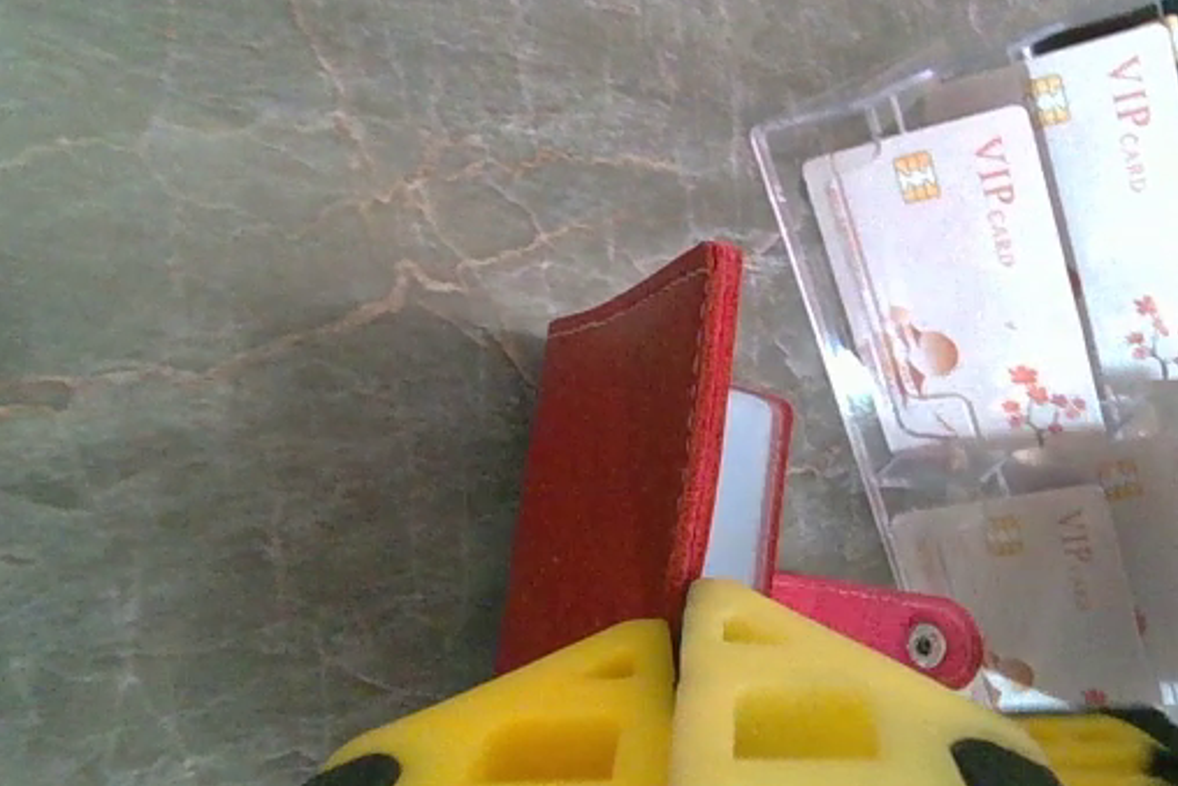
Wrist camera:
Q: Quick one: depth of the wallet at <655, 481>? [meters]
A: around 0.105 meters
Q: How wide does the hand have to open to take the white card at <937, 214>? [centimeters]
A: around 5.4 centimeters
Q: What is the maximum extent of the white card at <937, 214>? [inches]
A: around 3.2 inches
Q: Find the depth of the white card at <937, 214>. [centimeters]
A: around 21.7 centimeters
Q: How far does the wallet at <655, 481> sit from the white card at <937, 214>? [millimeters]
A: around 136 millimeters
